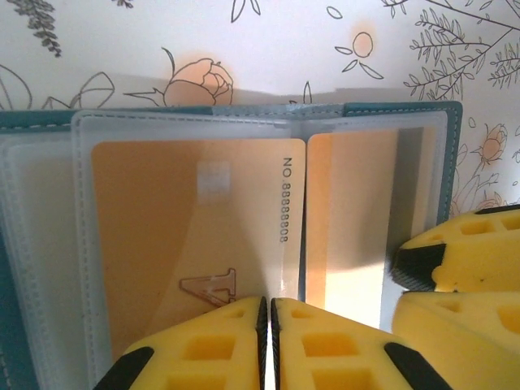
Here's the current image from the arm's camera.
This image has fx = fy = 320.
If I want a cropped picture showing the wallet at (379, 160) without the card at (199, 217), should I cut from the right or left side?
left
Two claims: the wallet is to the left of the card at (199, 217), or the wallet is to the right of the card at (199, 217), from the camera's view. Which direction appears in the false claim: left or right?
left
